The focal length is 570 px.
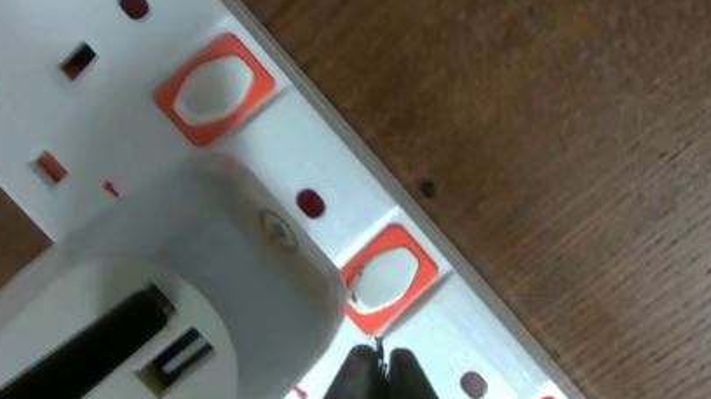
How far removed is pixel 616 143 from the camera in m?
0.136

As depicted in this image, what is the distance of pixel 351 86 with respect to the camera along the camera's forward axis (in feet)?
0.465

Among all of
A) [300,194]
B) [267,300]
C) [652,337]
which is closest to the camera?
[267,300]

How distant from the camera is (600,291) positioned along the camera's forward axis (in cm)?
14.6

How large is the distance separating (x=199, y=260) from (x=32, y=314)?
0.103 feet

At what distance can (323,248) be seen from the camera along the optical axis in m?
0.125

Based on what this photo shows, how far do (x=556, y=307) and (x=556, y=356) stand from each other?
14 millimetres

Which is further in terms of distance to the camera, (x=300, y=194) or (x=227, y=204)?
(x=300, y=194)

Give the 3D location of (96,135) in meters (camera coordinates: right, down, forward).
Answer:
(-0.057, -0.015, 0.128)

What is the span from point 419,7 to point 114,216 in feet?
0.272

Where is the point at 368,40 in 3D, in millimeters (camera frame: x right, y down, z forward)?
(3, -39, 138)

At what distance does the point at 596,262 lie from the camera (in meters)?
0.144

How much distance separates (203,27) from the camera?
122 millimetres

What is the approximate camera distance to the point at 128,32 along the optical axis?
0.403ft

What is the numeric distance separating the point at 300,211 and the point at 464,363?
50mm

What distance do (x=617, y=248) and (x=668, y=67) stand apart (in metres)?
0.047

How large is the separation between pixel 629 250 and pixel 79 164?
13.5 centimetres

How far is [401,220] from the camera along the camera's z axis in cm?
12.7

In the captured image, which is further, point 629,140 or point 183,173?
point 629,140

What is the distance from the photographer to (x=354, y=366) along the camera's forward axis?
0.281ft

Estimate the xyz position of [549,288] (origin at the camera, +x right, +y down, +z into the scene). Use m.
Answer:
(0.051, 0.023, 0.147)

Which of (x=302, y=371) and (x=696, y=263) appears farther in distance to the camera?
(x=696, y=263)

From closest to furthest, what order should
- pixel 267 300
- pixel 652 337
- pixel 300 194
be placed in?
pixel 267 300 → pixel 300 194 → pixel 652 337
